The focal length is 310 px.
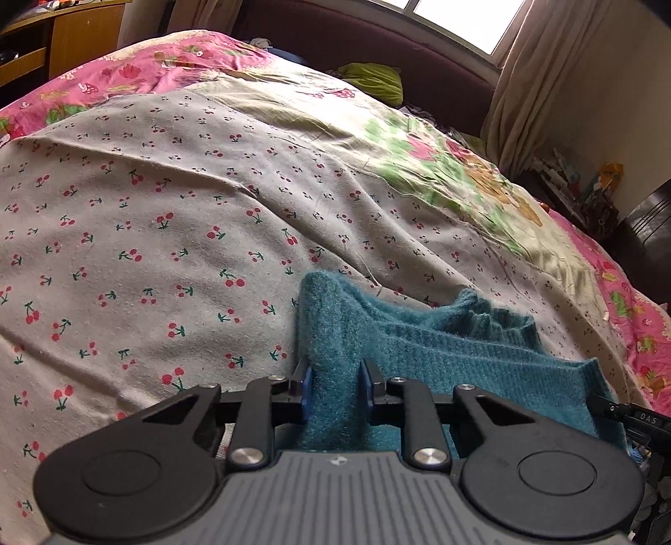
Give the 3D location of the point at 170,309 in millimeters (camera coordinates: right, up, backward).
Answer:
(-103, -11, -173)

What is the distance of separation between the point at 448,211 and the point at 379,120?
0.394 m

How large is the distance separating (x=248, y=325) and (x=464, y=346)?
15.6 cm

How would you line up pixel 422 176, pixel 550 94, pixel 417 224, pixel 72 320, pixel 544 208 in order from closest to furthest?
pixel 72 320 < pixel 417 224 < pixel 422 176 < pixel 544 208 < pixel 550 94

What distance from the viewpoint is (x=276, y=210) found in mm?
269

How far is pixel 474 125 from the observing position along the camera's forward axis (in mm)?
1588

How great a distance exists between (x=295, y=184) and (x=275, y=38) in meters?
1.790

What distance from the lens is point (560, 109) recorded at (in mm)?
1331

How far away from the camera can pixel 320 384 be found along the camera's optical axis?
5.64 inches

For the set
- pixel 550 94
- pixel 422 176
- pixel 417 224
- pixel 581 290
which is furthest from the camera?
pixel 550 94

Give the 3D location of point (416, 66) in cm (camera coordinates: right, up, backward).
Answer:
(45.4, 130.6, -143.2)

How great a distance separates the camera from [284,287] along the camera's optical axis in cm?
22.9

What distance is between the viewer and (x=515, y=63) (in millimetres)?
1216

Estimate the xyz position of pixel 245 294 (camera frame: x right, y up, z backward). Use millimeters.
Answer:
(-62, -2, -203)

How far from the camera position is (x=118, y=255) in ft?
0.591

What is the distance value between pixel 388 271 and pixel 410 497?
26.5cm

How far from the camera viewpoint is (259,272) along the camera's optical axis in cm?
22.1

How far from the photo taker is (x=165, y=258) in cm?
19.3

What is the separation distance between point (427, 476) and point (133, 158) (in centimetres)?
31.3

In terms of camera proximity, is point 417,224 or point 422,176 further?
point 422,176

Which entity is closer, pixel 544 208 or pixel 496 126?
pixel 544 208

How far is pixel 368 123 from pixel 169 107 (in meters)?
0.456

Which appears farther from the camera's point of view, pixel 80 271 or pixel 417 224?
pixel 417 224
